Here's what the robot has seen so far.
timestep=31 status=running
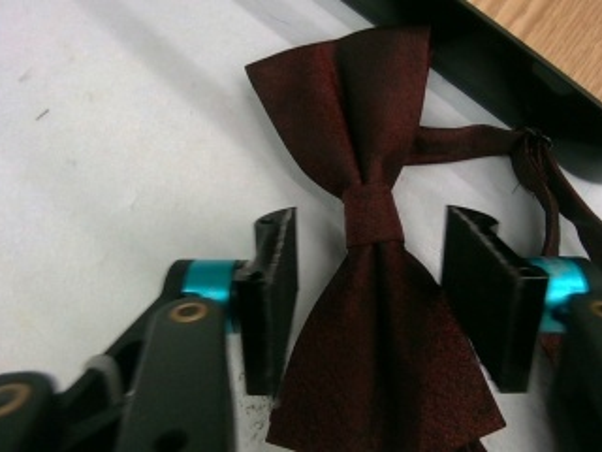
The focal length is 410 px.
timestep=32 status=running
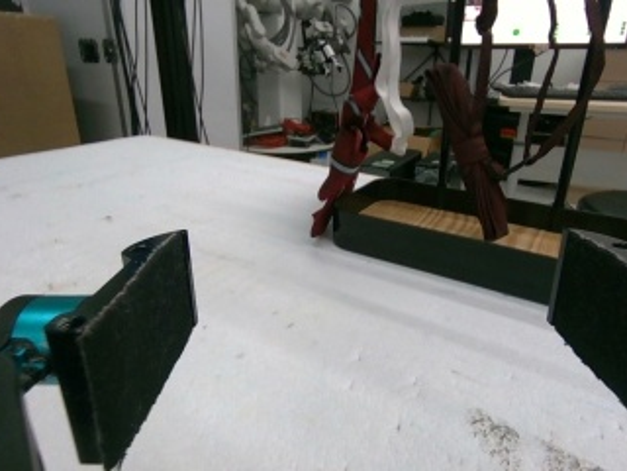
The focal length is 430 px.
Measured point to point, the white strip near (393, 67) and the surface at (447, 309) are 6.6 inches apart.
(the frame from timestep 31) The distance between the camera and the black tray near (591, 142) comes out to 4.3 inches.
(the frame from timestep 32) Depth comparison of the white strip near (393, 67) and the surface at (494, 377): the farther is the white strip near (393, 67).
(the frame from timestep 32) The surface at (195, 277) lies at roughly 10.7 inches from the camera.
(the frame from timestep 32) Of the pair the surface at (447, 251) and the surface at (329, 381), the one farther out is the surface at (447, 251).
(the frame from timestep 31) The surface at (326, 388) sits 3.3 inches from the camera.
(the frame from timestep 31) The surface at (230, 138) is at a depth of 5.2 inches.
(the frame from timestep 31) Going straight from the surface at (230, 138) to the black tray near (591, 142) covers 4.2 inches.
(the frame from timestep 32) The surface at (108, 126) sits 83.7 inches from the camera.
